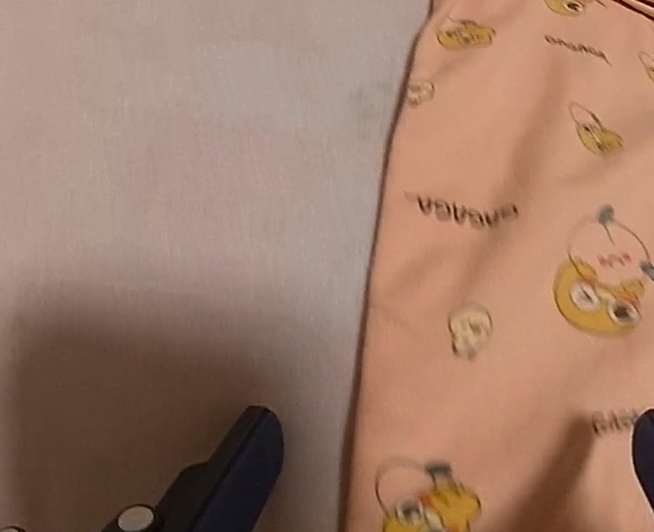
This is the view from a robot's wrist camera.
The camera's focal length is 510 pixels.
Of the pair point (382, 519) and point (419, 38), the one farther out is point (419, 38).
Measured from the camera, point (460, 43) is 17.1 cm away.
Between point (104, 98) and point (624, 24), the one more in the foreground is point (104, 98).
Relative to the camera, point (576, 511) sits at a depth of 11.0 cm.
In this image, the depth of point (455, 233) is roughly 13.9 cm.
